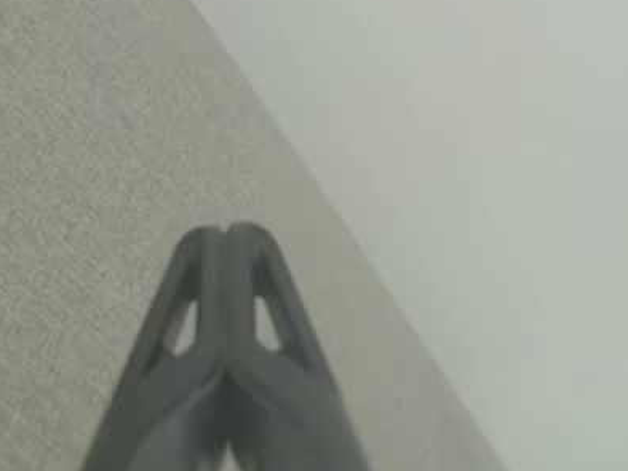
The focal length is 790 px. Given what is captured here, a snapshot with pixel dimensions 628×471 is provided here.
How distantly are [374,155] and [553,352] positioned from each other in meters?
0.305

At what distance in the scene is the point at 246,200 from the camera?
35.2 cm

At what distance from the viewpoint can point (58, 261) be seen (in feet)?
0.763

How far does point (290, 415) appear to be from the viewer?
75 millimetres

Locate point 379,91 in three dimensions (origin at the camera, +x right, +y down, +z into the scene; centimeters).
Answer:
(5.5, -12.2, 65.6)

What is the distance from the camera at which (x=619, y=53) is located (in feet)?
2.047

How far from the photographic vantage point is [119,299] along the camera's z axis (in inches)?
9.87

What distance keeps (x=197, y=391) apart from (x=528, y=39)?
0.597 meters

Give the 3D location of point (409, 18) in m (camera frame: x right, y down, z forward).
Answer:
(0.076, -0.173, 0.614)

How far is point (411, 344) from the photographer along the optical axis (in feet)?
1.604

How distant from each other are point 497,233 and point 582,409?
0.272m

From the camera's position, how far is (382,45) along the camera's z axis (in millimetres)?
631

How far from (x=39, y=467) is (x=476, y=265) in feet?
2.004

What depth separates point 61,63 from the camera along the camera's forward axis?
0.877ft

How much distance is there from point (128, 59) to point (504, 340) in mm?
614

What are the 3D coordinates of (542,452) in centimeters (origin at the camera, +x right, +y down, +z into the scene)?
(26.5, 25.1, 93.8)

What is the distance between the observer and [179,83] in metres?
0.339
